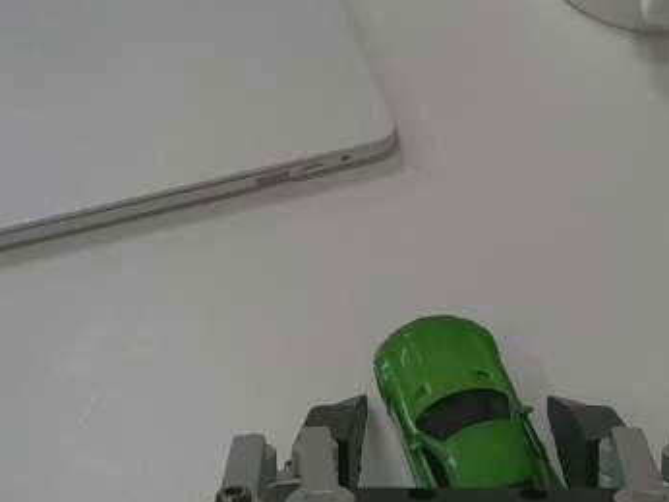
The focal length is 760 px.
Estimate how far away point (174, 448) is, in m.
0.222
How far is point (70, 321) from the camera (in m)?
0.243
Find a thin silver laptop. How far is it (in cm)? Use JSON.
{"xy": [80, 22], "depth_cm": 30.5}
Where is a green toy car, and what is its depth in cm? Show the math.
Pixel: (445, 389)
Edge pixels: (403, 437), (515, 391)
Apparent size = sqrt((515 - 403)^2 + (437 - 391)^2) = 121 px
Actual size ≈ 3.5 cm
Distance = focal length * actual size / apparent size = 760 * 3.5 / 121 = 22.0 cm
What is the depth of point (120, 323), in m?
0.244
